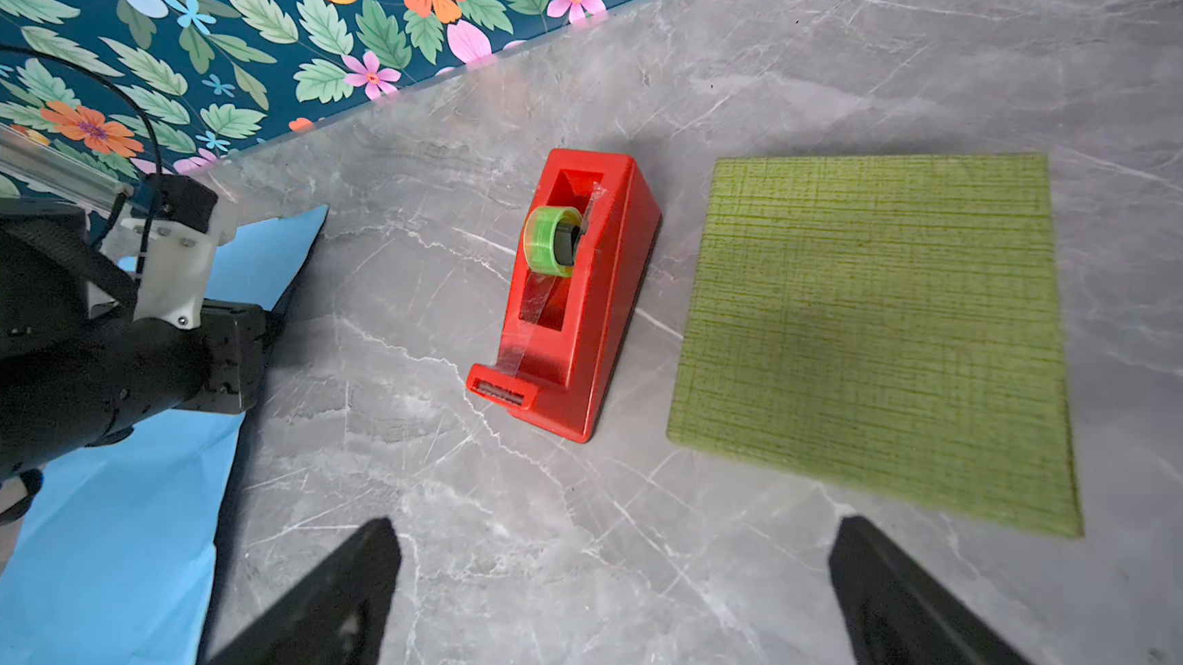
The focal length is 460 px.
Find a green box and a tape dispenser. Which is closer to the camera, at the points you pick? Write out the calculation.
Green box: pixel (878, 337), depth ≈ 17.5 cm
Tape dispenser: pixel (573, 301), depth ≈ 24.8 cm
Depths: 17.5 < 24.8
Closer to the camera: green box
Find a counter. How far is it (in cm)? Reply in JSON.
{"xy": [991, 60], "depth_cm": 28.2}
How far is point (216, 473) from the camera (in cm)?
37.1
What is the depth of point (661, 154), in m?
0.340
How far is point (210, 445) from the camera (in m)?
0.384
